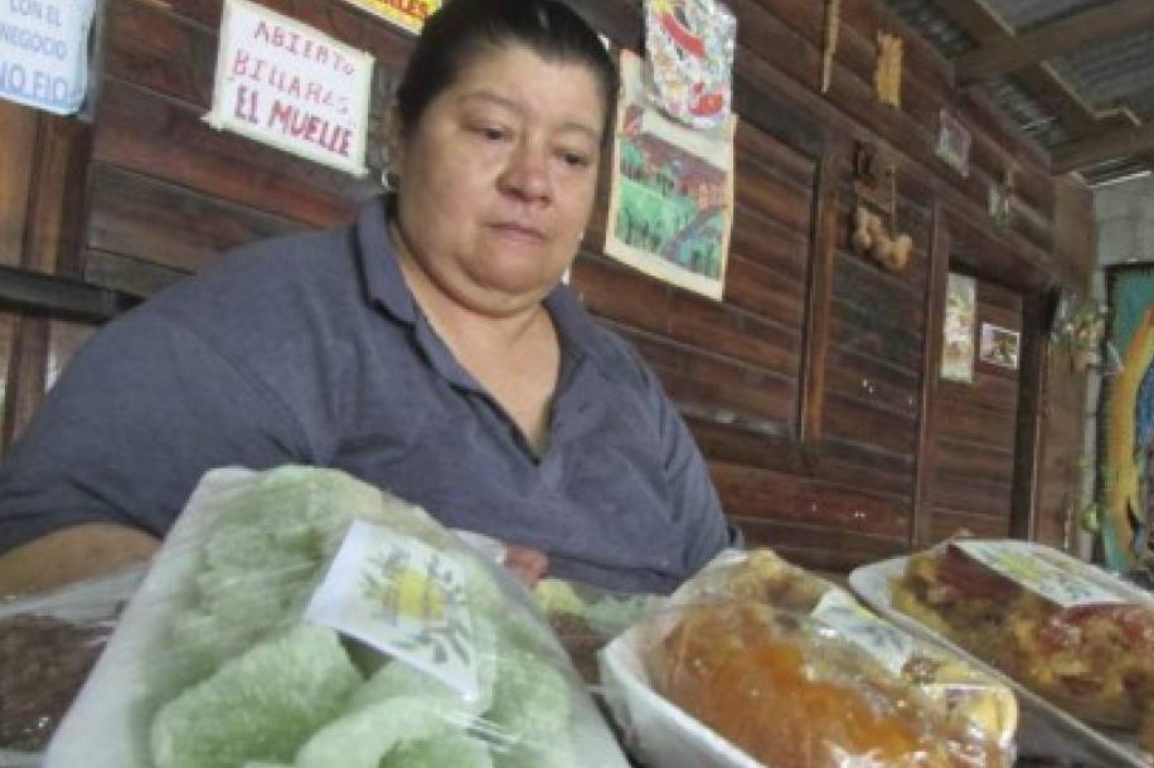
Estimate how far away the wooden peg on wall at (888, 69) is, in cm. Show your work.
Edges: (890, 33), (886, 105)
True size ≈ 27.7 cm
Apparent size = √((890 - 886)² + (105 - 33)²) = 72 px
Focal length ≈ 1090 px
Depth = focal length × true size / apparent size = 1090 × 27.7 / 72 = 419.3 cm
